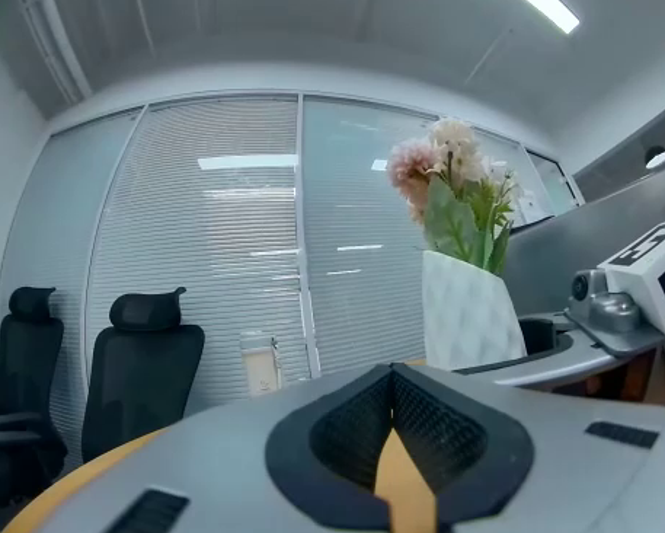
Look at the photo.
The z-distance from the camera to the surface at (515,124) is 1631mm.
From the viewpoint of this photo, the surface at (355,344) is 885mm away.
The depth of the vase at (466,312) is 104mm.
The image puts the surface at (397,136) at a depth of 1256mm.
